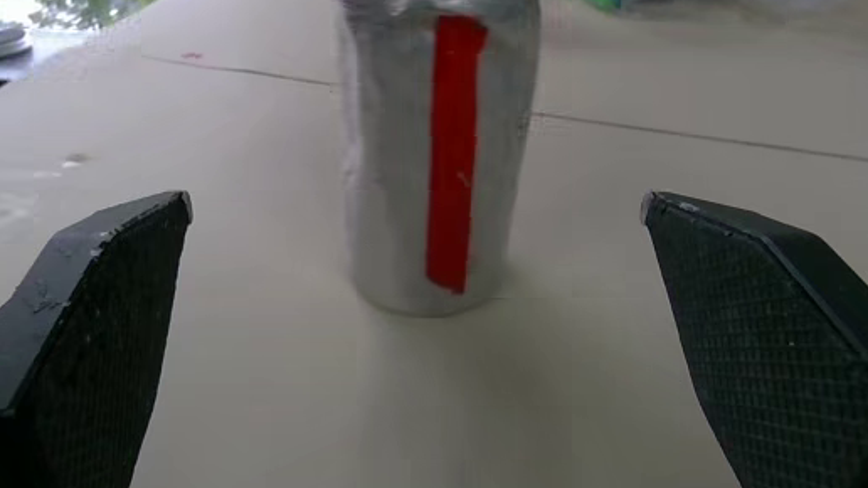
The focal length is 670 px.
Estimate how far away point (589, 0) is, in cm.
42.3
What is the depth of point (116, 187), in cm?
25.3
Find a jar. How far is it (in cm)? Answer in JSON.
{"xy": [439, 105], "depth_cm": 16.0}
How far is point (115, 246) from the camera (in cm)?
7.3
